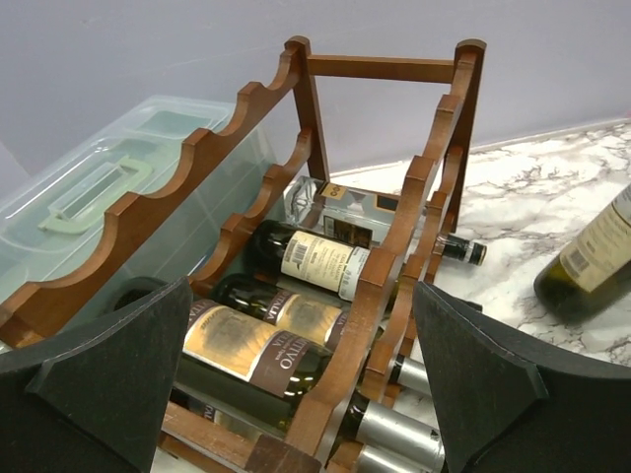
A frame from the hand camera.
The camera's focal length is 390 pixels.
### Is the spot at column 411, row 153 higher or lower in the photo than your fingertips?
higher

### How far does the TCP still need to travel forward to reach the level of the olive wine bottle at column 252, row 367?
approximately 24mm

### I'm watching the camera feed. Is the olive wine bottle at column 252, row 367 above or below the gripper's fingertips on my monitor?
below

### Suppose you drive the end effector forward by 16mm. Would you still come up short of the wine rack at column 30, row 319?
yes

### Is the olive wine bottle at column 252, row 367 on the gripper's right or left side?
left

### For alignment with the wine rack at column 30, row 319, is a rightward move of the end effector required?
no

